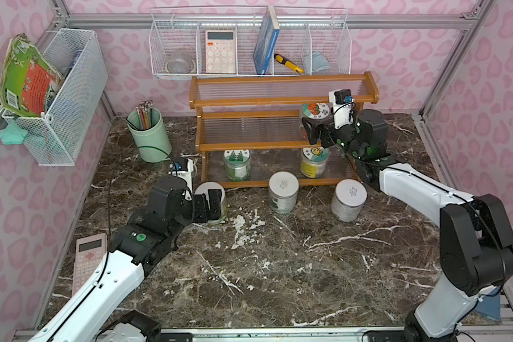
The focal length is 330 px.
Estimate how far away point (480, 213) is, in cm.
52.4
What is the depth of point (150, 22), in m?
0.927
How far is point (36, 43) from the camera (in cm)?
85.8
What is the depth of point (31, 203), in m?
0.848
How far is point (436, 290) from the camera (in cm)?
59.0
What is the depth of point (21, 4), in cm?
80.5
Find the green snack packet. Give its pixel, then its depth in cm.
(29, 79), 75.2 cm
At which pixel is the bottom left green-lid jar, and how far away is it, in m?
(237, 161), 0.973 m
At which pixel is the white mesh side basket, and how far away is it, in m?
(54, 137), 0.740 m
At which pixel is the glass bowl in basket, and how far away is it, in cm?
(176, 65), 98.0 cm
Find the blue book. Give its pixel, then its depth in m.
(264, 46), 0.905 m
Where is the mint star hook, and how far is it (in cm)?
(13, 134), 63.7 cm
